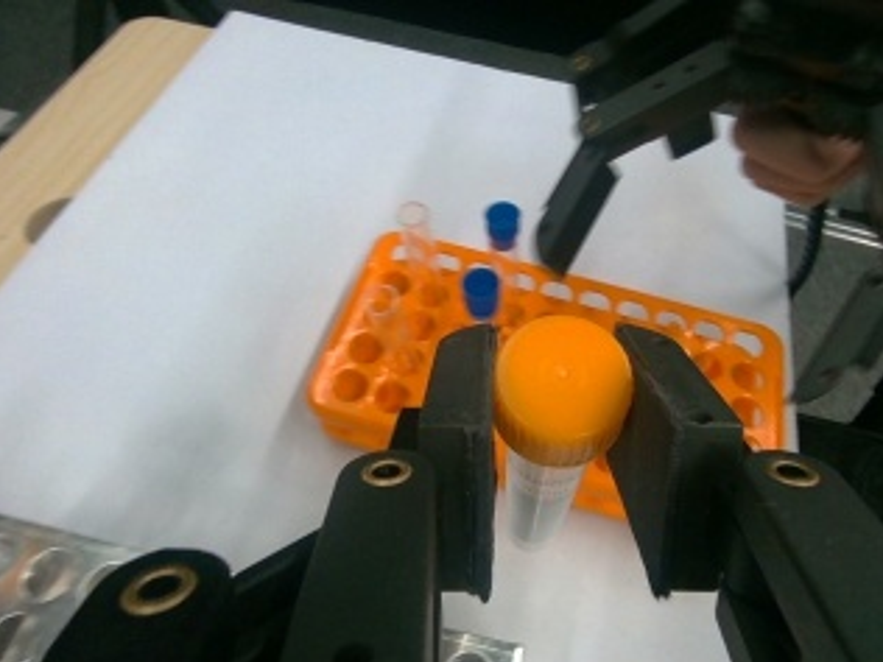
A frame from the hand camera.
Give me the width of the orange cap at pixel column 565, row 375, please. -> 2.0cm
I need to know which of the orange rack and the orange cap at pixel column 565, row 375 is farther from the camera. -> the orange rack
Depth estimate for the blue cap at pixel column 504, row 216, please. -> 27.3cm
